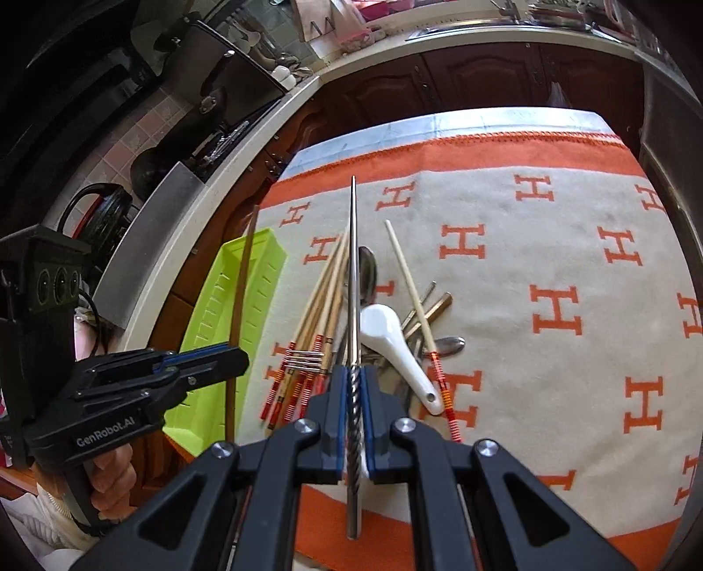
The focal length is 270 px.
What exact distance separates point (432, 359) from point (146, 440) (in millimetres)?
547

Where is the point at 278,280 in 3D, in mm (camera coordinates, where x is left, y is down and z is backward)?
(99, -30, -350)

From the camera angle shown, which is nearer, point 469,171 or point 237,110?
point 469,171

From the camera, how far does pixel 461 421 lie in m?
0.17

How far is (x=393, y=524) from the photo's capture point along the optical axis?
0.15 m

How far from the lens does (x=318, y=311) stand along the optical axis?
0.29 metres

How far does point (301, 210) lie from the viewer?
0.41 m

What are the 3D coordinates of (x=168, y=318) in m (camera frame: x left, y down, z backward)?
(0.347, 0.030, -0.422)

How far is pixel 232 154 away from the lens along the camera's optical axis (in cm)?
51.8

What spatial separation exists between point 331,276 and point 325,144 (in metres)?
0.39

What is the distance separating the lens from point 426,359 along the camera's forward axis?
0.696 ft

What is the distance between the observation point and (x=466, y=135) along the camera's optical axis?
0.33 m

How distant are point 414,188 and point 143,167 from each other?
0.98 metres

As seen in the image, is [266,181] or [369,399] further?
[266,181]

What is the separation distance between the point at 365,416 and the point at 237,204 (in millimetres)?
577

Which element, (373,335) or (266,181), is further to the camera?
(266,181)

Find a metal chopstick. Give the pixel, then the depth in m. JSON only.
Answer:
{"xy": [354, 272], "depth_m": 0.152}

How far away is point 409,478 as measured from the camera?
0.216ft
